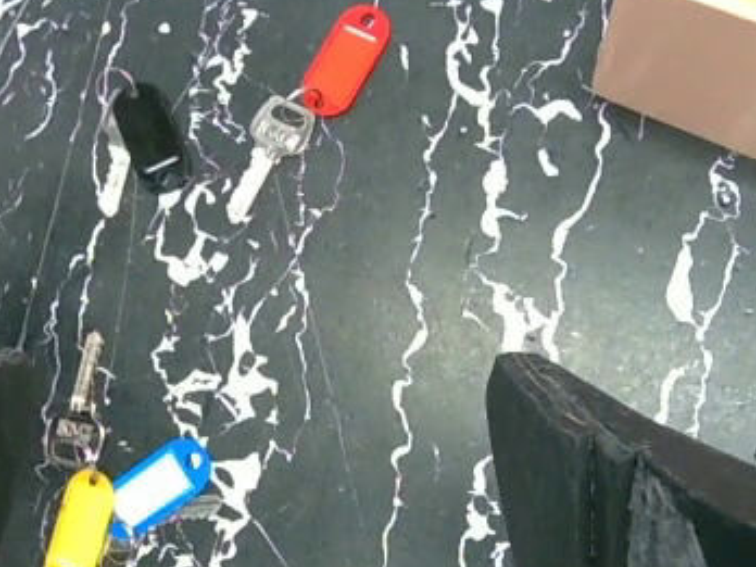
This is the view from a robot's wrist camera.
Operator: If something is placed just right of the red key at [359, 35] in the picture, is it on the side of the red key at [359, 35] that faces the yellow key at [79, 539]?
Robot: No
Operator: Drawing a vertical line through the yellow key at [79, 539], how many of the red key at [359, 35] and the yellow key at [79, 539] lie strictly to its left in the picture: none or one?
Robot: None
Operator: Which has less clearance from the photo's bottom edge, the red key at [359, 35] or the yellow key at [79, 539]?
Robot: The yellow key
